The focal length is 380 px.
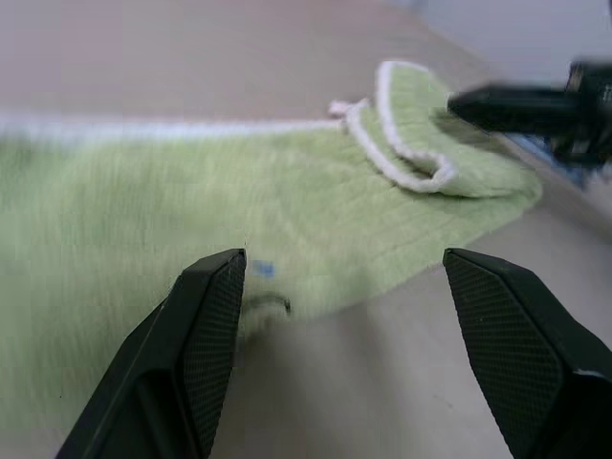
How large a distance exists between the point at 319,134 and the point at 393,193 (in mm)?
61

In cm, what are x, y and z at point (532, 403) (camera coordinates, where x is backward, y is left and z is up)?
(-6.5, -4.0, -3.0)

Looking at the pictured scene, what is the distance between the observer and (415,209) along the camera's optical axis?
8.85 inches

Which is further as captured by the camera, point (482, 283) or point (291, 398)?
point (291, 398)

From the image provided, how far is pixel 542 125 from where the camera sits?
243 millimetres

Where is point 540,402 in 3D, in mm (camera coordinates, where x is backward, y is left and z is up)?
(-63, -40, -29)

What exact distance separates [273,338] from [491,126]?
0.208 metres

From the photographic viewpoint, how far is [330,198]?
0.203 m

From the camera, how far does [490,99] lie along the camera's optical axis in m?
0.243

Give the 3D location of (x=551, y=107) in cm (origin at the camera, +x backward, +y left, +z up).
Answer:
(-23.7, -15.6, 7.9)

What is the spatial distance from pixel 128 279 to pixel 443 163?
18.5 cm

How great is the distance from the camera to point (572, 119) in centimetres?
23.7

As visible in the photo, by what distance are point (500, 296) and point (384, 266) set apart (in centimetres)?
10.8

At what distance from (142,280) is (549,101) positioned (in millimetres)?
258

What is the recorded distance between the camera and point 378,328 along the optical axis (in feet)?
0.525

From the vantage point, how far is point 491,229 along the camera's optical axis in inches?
9.86

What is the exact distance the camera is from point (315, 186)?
203 millimetres

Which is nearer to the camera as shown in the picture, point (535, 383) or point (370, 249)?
point (535, 383)

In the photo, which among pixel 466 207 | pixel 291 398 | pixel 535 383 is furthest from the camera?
pixel 466 207

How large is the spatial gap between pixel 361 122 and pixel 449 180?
72 mm

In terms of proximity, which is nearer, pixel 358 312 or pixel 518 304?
pixel 518 304

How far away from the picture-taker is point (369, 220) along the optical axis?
0.204 metres

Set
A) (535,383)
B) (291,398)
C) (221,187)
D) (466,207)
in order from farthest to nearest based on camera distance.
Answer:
(466,207)
(221,187)
(291,398)
(535,383)
